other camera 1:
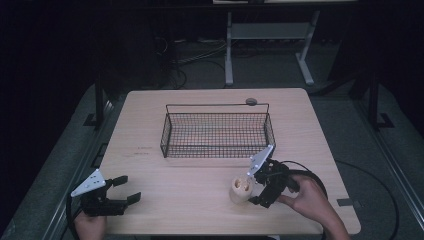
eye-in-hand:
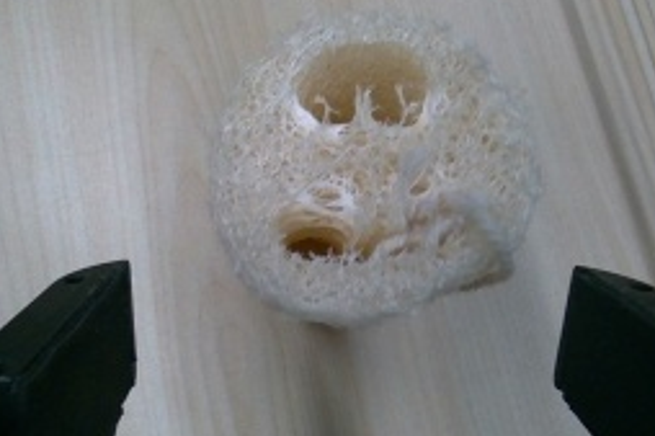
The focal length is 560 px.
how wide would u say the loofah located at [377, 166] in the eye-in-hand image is 5.9 cm
